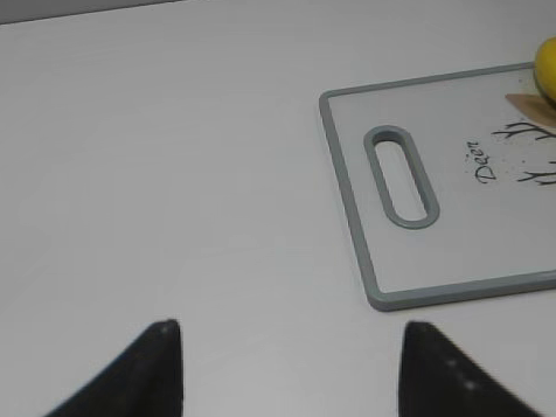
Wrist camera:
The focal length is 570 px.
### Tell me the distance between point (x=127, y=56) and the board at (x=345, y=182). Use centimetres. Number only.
28.6

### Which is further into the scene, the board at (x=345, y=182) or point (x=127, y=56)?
point (x=127, y=56)

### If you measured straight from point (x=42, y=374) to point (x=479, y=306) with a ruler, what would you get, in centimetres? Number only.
28.5

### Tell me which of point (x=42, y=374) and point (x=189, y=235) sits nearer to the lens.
point (x=42, y=374)

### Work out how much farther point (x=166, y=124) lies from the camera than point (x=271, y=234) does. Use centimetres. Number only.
9.1

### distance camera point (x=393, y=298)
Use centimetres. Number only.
37.4

